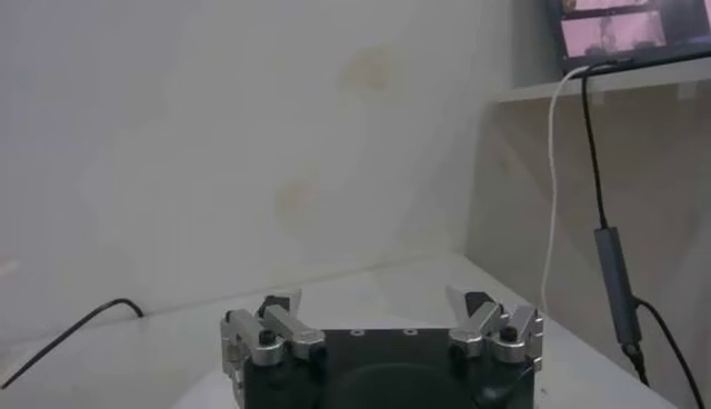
Which is the closer of the two, point (87,88) or point (606,141)? Answer: point (87,88)
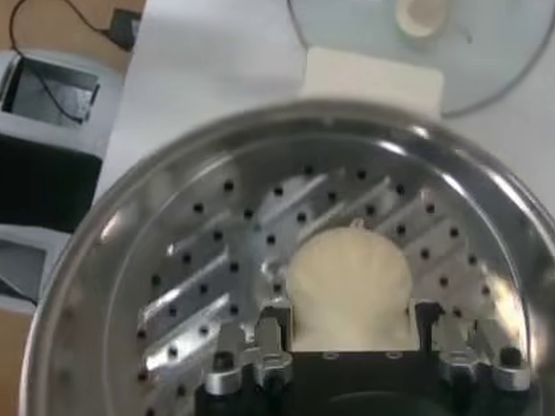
Which is the closer of the two, point (164,84) or point (339,194)? Answer: point (339,194)
